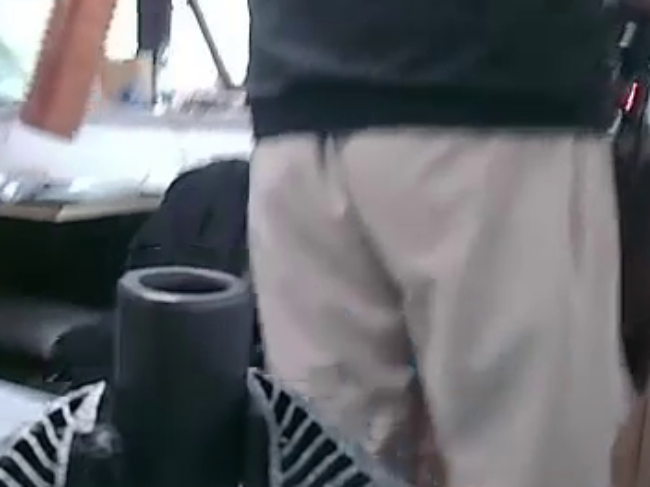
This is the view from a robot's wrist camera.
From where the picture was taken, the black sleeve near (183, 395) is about eleven centimetres away.
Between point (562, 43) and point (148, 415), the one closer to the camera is point (148, 415).
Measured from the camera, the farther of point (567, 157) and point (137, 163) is point (137, 163).
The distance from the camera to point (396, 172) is sixty-four centimetres.
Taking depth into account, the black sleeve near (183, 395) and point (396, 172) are fifty-four centimetres apart.
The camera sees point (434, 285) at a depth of sixty-four centimetres.
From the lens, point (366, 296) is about seventy-one centimetres away.
